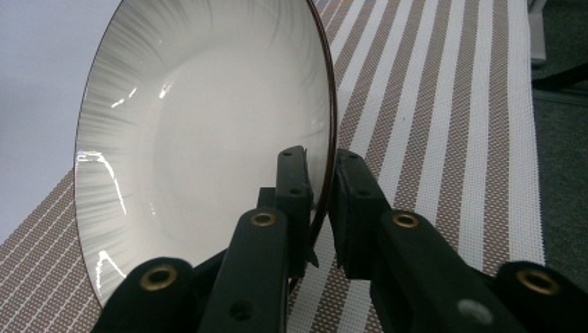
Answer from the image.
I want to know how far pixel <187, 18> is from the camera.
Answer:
6.2 in
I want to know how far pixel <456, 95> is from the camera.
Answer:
8.0 in
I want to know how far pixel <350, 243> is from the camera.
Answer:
3.0 in
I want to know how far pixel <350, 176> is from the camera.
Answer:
3.4 in
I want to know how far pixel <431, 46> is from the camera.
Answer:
9.4 in
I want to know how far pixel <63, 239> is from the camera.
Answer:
7.4 in
